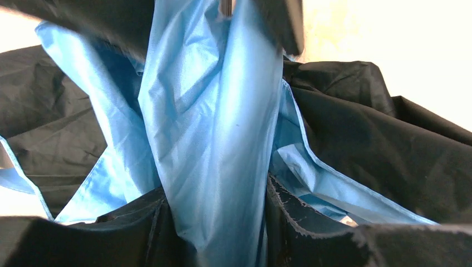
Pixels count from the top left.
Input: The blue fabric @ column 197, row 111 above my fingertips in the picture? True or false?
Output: True
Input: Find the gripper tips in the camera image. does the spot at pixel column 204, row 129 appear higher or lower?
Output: Higher
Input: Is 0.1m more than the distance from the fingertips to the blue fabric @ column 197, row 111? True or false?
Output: True
